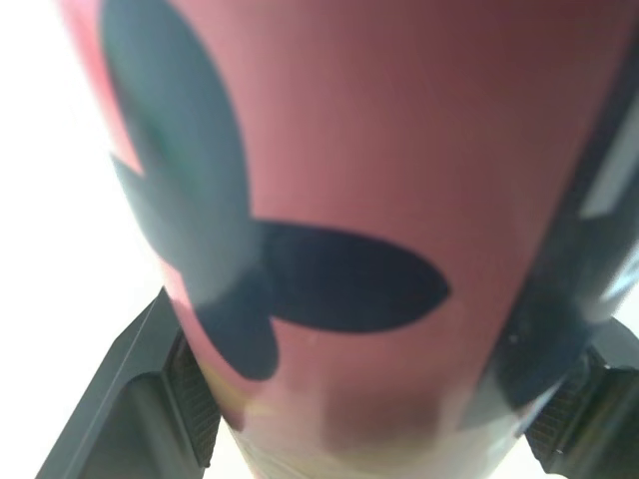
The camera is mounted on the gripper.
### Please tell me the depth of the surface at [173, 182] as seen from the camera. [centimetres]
Depth: 4.6 cm.

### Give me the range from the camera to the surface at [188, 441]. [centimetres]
6.4 cm or so.

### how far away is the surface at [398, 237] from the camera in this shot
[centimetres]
4.2 cm, roughly.

